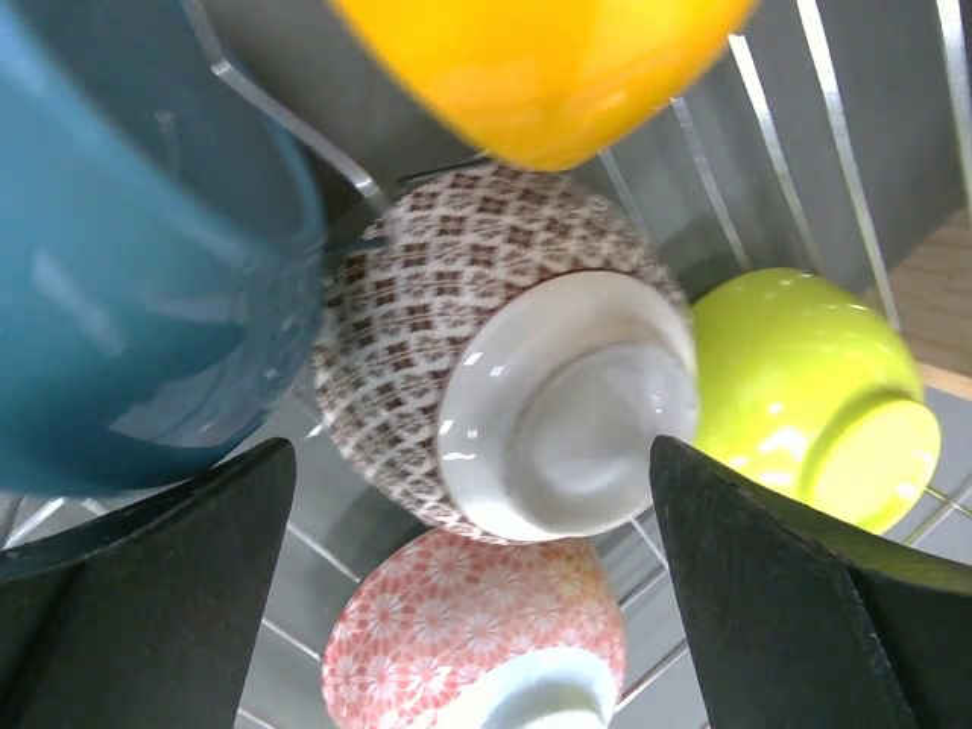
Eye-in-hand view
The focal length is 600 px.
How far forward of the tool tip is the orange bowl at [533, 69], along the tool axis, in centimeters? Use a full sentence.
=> Looking down the gripper's axis, the fingertips are behind the orange bowl at [533, 69] by 0.5 cm.
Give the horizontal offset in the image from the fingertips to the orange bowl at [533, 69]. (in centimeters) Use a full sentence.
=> The off-center distance of the orange bowl at [533, 69] from the gripper centerline is 1.0 cm right.
